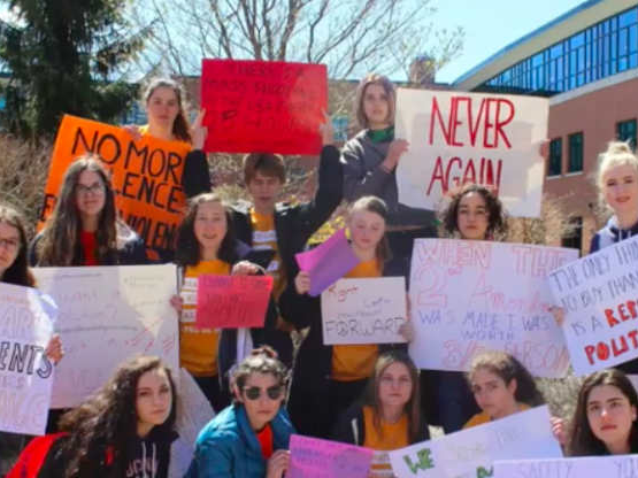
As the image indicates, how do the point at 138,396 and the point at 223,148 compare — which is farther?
the point at 223,148

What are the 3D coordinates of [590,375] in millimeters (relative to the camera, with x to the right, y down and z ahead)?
(1287, 647, 4031)

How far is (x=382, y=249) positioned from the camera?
4.87 m

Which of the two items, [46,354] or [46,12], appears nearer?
[46,354]

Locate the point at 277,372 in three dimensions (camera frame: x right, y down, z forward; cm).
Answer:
(-20, 64, 414)

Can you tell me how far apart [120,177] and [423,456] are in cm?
269

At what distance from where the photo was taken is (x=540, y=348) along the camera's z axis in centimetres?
468

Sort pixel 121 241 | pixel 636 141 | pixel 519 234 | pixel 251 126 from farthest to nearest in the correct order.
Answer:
1. pixel 636 141
2. pixel 519 234
3. pixel 251 126
4. pixel 121 241

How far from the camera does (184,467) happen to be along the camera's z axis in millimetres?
4571

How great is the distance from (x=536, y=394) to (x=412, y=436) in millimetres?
674

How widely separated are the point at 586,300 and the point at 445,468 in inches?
45.4

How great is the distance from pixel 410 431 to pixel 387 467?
0.24 m

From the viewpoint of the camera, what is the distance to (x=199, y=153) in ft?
18.0

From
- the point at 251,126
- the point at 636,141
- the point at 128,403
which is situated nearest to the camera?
the point at 128,403

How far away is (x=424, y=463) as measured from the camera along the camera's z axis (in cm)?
406

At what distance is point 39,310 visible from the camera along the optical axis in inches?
165

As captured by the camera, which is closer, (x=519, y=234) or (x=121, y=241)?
(x=121, y=241)

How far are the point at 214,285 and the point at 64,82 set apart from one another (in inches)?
647

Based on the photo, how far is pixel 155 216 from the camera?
5580mm

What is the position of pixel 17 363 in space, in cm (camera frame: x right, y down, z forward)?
(-141, 58, 413)

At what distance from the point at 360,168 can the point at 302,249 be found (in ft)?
2.11

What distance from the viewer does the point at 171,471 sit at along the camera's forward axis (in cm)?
450

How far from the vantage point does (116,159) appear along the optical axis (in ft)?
18.2
